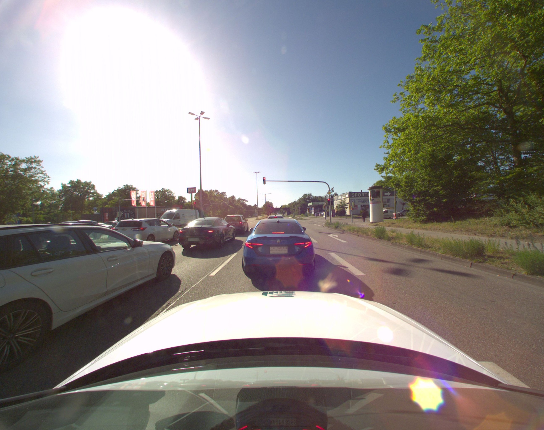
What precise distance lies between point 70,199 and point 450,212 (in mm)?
102711

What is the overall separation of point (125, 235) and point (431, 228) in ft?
51.6

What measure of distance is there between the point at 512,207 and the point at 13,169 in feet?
134

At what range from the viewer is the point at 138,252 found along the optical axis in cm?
400

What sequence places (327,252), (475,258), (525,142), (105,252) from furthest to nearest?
(525,142), (327,252), (475,258), (105,252)

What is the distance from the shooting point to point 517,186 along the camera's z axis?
381 inches

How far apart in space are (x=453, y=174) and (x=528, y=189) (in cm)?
384

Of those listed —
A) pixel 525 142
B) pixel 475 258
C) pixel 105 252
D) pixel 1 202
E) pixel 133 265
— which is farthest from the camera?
pixel 1 202

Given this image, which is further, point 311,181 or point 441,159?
point 311,181

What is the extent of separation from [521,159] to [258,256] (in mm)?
15806

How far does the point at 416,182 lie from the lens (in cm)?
1555

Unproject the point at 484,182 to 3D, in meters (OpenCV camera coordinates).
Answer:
(11.22, -1.64, 10.92)

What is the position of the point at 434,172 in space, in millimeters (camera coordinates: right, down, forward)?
(10440, -2687, 13424)

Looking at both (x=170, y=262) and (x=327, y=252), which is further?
(x=327, y=252)

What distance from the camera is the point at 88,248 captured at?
3099mm

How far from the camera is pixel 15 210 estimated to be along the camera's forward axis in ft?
64.2

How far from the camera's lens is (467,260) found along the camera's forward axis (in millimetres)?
5905

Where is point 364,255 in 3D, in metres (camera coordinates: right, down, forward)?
(3.28, 1.51, 7.52)

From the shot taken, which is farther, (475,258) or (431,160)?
(431,160)

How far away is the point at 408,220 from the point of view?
1739 cm

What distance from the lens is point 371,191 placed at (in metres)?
22.5

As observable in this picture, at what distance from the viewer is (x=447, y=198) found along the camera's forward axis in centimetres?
1311

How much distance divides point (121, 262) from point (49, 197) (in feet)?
95.2
